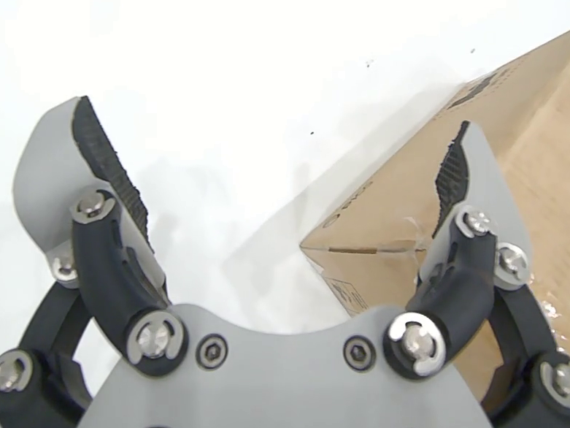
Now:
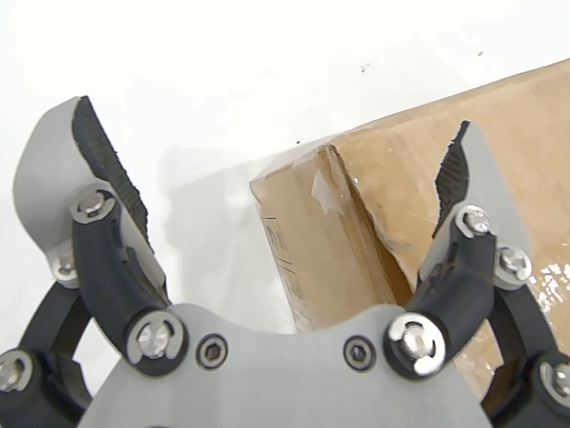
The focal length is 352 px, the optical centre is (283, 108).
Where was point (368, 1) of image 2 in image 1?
[368, 3]
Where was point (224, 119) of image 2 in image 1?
[240, 115]
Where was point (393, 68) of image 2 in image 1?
[395, 65]
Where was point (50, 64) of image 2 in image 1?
[69, 63]
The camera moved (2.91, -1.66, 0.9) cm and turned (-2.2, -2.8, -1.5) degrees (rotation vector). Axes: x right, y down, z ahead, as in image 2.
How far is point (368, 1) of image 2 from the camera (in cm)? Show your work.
In image 1: (368, 3)
Lens distortion: small
With the camera's turn undone = (368, 3) rotated by (2.2, 2.8, 1.5) degrees = (391, -11)
Disparity in x = 391 - 368 = 23 px
Pixels from centre = 391 - 283 = 108 px
Depth = (focal length * move right - pixels from centre * move ahead) / disparity = (352 * 2.91 - 108 * 0.9) / 23 = (1024.32 - 97.2) / 23 = 927.12 / 23 = 40.3 cm
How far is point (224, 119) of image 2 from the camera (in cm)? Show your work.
In image 1: (240, 115)
Lens distortion: small
With the camera's turn undone = (240, 115) rotated by (2.2, 2.8, 1.5) degrees = (257, 101)
Disparity in x = 257 - 224 = 33 px
Pixels from centre = 257 - 283 = -26 px
Depth = (focal length * move right - pixels from centre * move ahead) / disparity = (352 * 2.91 - (-26) * 0.9) / 33 = (1024.32 - (-23.4)) / 33 = 1047.72 / 33 = 31.7 cm
